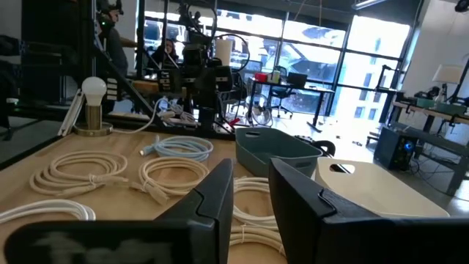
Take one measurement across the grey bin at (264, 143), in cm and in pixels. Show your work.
True size ~ 20.3 cm
Opposite edges: (236, 152), (322, 152)
Size in pixels = 322 - 236 = 86 px
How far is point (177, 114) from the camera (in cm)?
85.6
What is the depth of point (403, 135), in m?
2.87
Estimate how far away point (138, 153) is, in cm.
57.9
